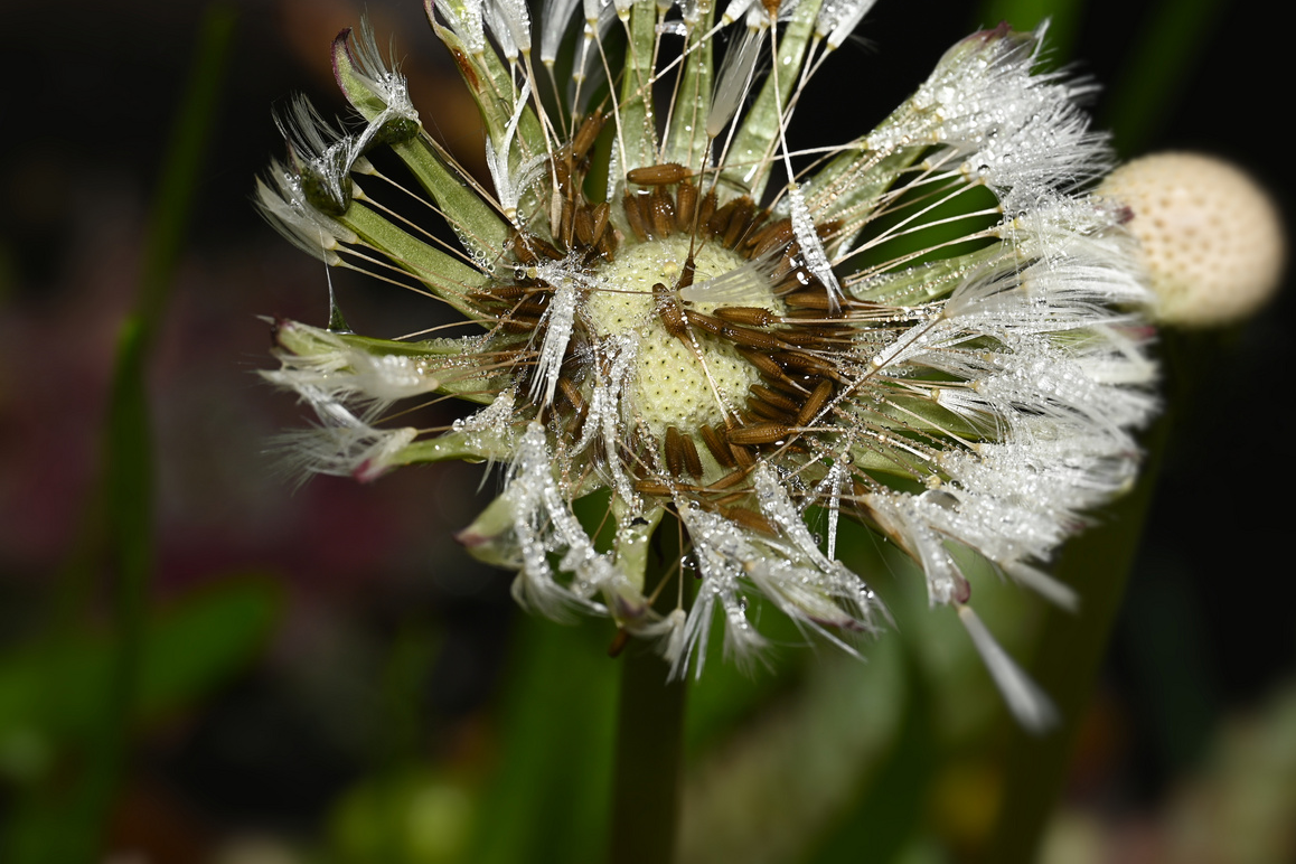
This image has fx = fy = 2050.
Q: depth of the pale round bud seen at (1200,235)
A: The pale round bud seen at (1200,235) is at a depth of 89 millimetres.
Q: Need depth of the seed cluster from the camera.
A: The seed cluster appears at a camera distance of 88 millimetres.
Q: What's the z-distance of point (1046,376) from the camera?
A: From the viewpoint of this photo, point (1046,376) is 85 millimetres away.
Q: How far back from the lens is point (1034,531)?
A: Measured from the camera, point (1034,531) is 81 millimetres away.
Q: Camera distance of point (706,467)?
A: The estimated depth of point (706,467) from the camera is 87 millimetres.
